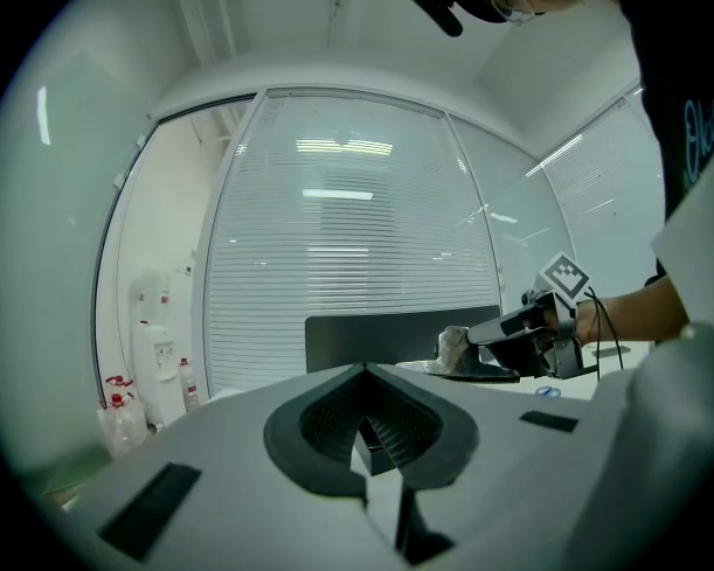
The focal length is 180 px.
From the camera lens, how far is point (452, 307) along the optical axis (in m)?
0.648

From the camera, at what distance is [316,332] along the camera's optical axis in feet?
1.722

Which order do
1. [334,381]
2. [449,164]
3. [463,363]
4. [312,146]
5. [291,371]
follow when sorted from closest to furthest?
[334,381]
[463,363]
[291,371]
[312,146]
[449,164]

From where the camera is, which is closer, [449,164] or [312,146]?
[312,146]

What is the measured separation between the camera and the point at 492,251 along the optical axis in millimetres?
727

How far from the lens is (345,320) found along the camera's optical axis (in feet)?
1.781

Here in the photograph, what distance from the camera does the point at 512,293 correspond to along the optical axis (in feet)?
2.332

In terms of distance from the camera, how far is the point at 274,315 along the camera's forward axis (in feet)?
1.787

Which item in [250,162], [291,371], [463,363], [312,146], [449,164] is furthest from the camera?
[449,164]

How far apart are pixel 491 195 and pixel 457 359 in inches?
41.40

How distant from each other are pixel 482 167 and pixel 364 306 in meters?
1.126

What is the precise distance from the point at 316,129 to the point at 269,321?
0.920 metres

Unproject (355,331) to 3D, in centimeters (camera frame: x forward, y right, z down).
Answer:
(54.4, -0.4, 14.3)

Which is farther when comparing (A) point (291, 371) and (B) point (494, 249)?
(B) point (494, 249)

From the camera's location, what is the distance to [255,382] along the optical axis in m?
0.500

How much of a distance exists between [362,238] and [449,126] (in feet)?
3.684

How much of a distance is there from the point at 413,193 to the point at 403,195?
0.173ft

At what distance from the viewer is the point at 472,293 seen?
67.4 centimetres

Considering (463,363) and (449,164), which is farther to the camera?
(449,164)

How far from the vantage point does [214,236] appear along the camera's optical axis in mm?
541

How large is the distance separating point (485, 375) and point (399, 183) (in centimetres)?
77.0

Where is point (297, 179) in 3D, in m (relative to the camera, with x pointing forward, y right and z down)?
(0.631, -0.245, -0.433)

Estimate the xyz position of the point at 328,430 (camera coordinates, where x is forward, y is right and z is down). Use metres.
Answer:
(0.066, -0.013, 0.065)
